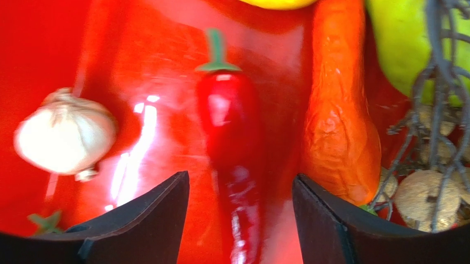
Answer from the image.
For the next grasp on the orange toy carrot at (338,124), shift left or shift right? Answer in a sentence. Compared with the jaws, the orange toy carrot at (338,124) is off to the right.
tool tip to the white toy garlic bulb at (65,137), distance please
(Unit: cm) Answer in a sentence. The gap from the gripper tips to the white toy garlic bulb at (65,137) is around 9.2 centimetres.
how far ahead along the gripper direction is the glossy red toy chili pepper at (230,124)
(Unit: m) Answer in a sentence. Projected onto the approach axis, the distance from the fingertips to the glossy red toy chili pepper at (230,124) comes to 0.016 metres.
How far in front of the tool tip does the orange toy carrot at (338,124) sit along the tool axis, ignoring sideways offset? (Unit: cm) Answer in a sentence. Depth-wise, along the approach, the orange toy carrot at (338,124) lies in front of the fingers by 1.0 centimetres.
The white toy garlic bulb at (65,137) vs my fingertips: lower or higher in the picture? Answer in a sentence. The white toy garlic bulb at (65,137) is higher in the picture.
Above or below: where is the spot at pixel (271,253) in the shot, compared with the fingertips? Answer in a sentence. In the shot, the spot at pixel (271,253) is below the fingertips.
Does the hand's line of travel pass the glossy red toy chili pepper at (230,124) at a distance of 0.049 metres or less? Yes
